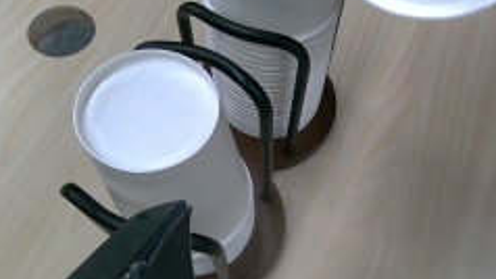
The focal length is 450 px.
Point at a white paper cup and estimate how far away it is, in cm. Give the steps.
Position in the image: (155, 138)
Edge pixels: (106, 185), (230, 137)
Size in the image = √((230 - 106)² + (185 - 137)²) = 133 px
True size ≈ 5.2 cm
Distance from the camera = focal length × true size / size in the image = 450 × 5.2 / 133 = 17.6 cm
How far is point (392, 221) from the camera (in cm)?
32.0
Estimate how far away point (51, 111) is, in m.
0.33
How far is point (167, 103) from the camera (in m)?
0.18
